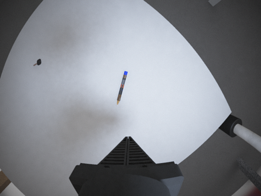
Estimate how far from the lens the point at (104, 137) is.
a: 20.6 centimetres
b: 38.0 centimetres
b
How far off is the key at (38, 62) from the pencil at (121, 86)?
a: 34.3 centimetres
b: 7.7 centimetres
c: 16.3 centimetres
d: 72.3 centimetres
a
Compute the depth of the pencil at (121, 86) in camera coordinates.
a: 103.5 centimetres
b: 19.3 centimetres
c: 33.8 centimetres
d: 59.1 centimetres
c
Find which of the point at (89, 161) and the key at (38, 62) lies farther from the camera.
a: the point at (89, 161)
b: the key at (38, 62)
a
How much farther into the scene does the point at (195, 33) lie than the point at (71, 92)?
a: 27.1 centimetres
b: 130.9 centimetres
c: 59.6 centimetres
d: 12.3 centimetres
c
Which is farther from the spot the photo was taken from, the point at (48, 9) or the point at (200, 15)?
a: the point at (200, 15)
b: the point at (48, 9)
a
